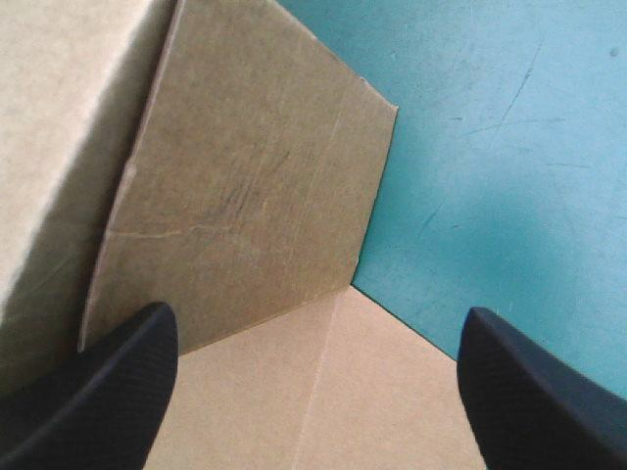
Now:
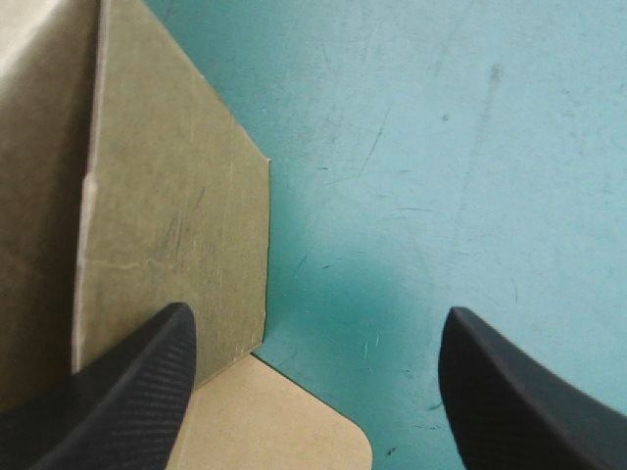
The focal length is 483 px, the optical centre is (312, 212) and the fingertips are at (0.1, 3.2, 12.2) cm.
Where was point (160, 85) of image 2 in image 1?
[245, 61]
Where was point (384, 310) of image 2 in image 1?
[519, 275]
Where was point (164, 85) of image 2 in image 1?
[251, 59]
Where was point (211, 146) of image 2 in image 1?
[309, 109]
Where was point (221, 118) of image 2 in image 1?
[332, 77]
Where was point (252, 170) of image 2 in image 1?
[367, 124]
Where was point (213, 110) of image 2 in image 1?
[321, 70]
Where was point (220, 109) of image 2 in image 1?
[334, 66]
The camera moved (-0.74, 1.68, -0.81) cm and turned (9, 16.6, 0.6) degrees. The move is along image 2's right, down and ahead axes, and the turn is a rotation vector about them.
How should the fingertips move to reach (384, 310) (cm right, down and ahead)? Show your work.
Same point in image 1: (519, 275)
Lens distortion: small
Corrected for the turn = (519, 275) rotated by (-9, -16.6, -0.6) degrees = (372, 346)
Parallax in y = 346 - 310 = 36 px
Pixels from centre = 346 - 212 = 134 px
Depth = (focal length * move down - pixels from centre * move ahead) / parallax = (483 * 1.68 - 134 * (-0.81)) / 36 = (811.44 - (-108.54)) / 36 = 919.98 / 36 = 25.6 cm
Right of the camera = (x - centre x) * depth / focal length = (384 - 312) * 25.6 / 483 = 3.8 cm
Down from the camera = (y - centre y) * depth / focal length = (310 - 212) * 25.6 / 483 = 5.2 cm
Offset = (right, down, depth) - fingertips = (3.8, 5.2, 25.6) - (0.1, 3.2, 12.2) = (3.7, 2.0, 13.4) cm
Between the fingers? no
